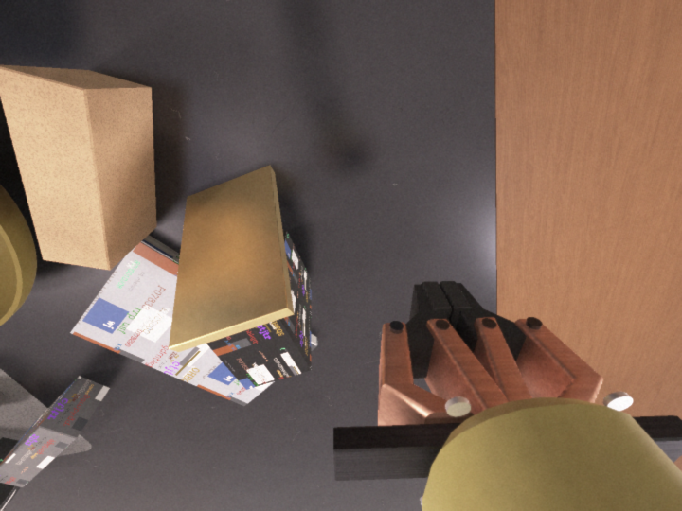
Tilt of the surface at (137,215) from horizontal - 90°
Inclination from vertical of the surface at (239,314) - 25°
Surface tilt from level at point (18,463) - 0°
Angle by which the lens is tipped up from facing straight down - 31°
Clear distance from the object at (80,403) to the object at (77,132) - 199 mm
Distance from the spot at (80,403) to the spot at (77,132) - 291 mm
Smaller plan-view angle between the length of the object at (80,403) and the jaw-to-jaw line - 42°
